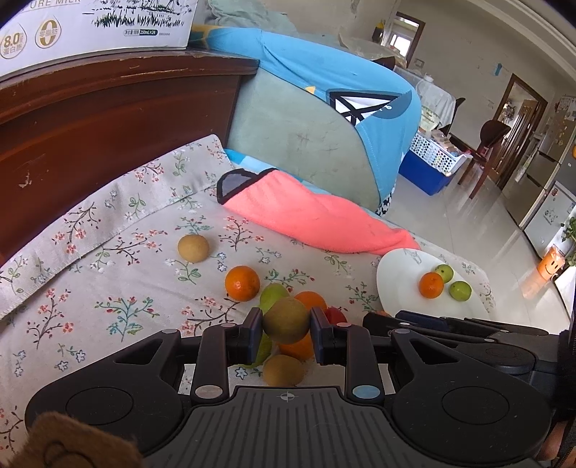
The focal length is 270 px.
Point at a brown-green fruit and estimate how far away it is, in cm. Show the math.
Position in the image: (287, 320)
Endpoints: (271, 338), (303, 305)
Size in the image = sqrt((303 - 271)**2 + (338 - 305)**2) = 46 px
True size ~ 2.5 cm
Depth = focal length * true size / size in the image = 270 * 2.5 / 46 = 14.7 cm
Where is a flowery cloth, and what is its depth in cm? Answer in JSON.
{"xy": [104, 278], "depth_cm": 20.4}
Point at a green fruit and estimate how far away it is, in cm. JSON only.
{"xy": [460, 289], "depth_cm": 31.4}
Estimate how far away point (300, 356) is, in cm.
19.7
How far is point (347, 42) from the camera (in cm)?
147.9
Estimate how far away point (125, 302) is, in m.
0.195
